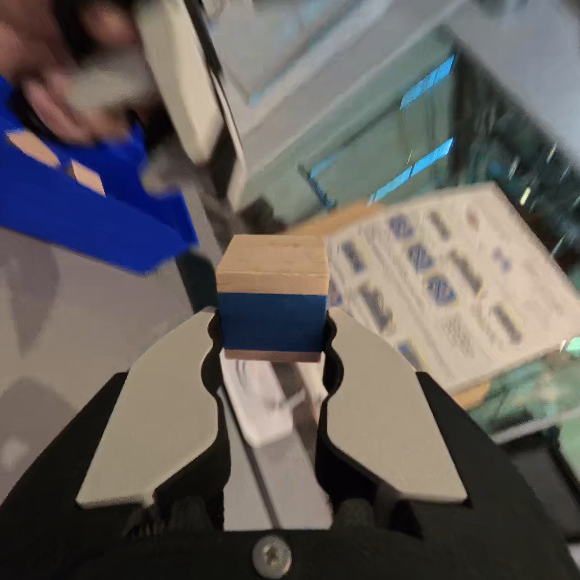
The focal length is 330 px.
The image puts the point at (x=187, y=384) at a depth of 3.4 inches.
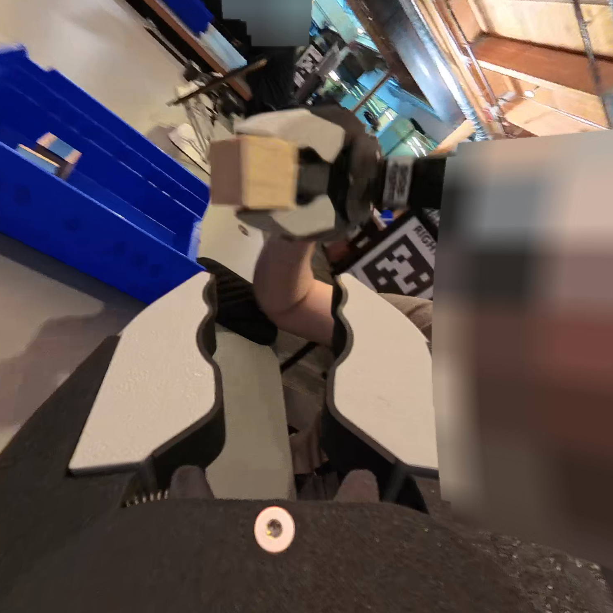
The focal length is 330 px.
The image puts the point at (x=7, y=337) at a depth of 10.5 inches.
